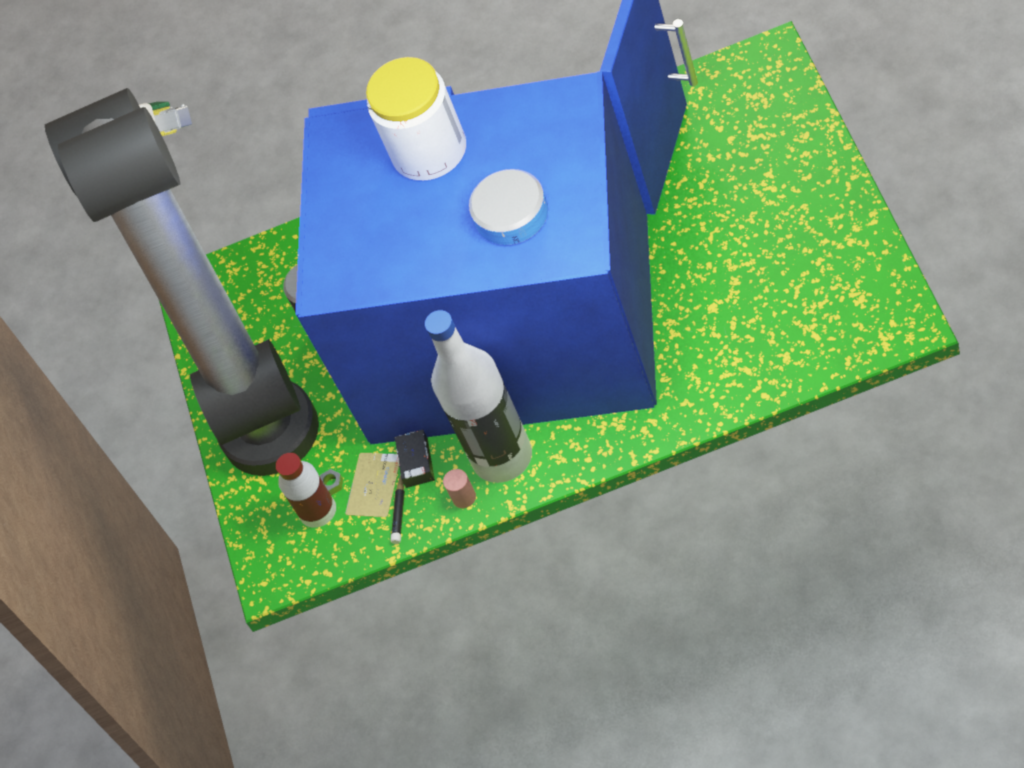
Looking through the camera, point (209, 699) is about 342 cm away.
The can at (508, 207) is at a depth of 258 cm.
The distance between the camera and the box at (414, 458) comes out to 280 cm.
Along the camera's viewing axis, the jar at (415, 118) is 258 cm out.
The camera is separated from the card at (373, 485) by 282 cm.
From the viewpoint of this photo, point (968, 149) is 367 cm away.
